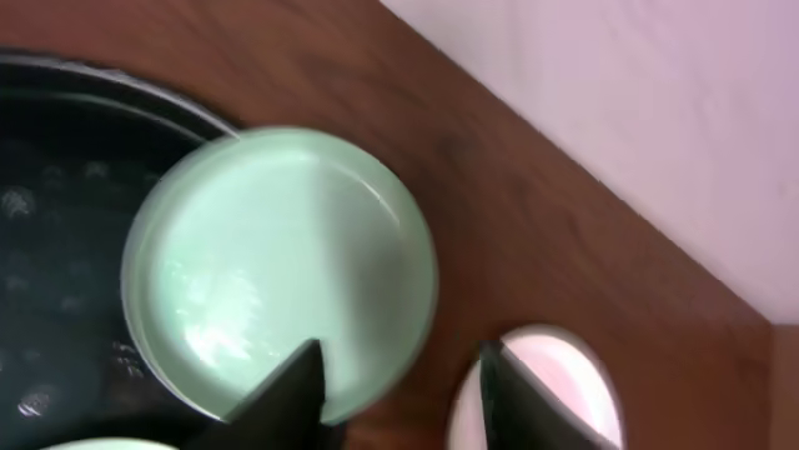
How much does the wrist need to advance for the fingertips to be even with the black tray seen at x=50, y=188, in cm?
15.4 cm

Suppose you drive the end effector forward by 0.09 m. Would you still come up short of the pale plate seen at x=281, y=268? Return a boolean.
true

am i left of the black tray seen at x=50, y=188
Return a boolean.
false

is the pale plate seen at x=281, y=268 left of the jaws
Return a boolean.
true

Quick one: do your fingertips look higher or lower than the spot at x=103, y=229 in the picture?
lower

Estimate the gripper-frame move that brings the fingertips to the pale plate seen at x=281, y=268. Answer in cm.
left 8.0 cm, then down 7.3 cm, then forward 17.0 cm

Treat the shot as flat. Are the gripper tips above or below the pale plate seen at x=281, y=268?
below

